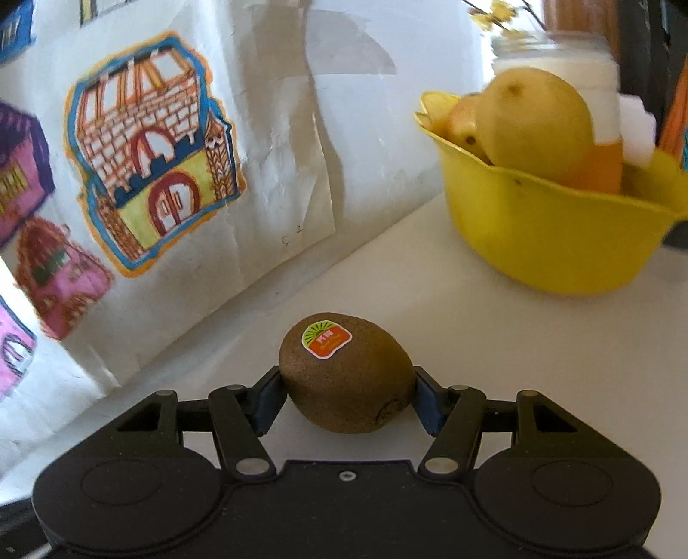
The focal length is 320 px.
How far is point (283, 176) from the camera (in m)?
0.168
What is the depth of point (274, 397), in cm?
11.1
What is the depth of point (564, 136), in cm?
8.9
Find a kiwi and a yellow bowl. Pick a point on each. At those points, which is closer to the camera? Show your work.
Kiwi: pixel (354, 379), depth ≈ 10.8 cm
Yellow bowl: pixel (553, 237), depth ≈ 13.9 cm
Comparison: 10.8 < 13.9
Answer: kiwi
